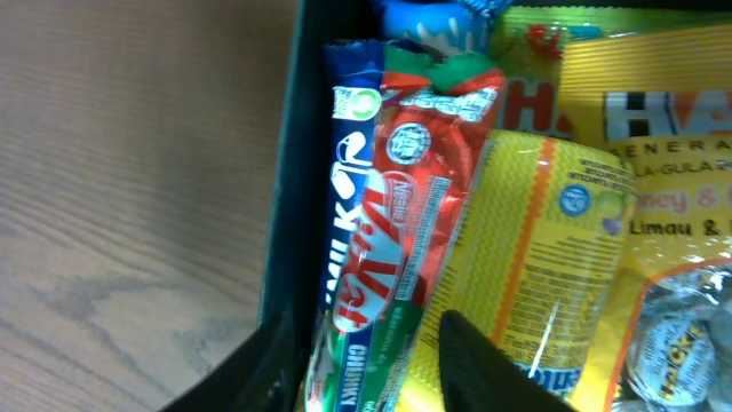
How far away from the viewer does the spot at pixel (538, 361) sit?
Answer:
The spot at pixel (538, 361) sits about 9.1 centimeters away.
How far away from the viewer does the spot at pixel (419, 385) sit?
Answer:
The spot at pixel (419, 385) sits about 10.1 centimeters away.
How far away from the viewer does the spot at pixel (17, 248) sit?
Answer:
The spot at pixel (17, 248) sits about 25.3 centimeters away.
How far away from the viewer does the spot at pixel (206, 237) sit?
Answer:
The spot at pixel (206, 237) sits about 21.1 centimeters away.
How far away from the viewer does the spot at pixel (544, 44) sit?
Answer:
The spot at pixel (544, 44) sits about 13.9 centimeters away.
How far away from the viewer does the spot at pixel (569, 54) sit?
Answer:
The spot at pixel (569, 54) sits about 12.7 centimeters away.
